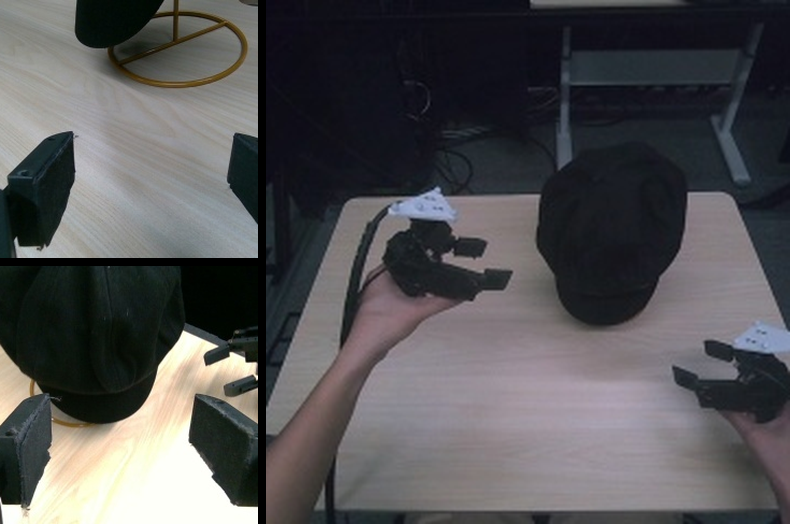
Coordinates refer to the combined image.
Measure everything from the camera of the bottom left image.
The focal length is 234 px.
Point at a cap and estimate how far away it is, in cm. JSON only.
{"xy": [83, 335], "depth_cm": 19.8}
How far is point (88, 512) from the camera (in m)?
0.278
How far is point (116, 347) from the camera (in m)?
0.208
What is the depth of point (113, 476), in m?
0.309
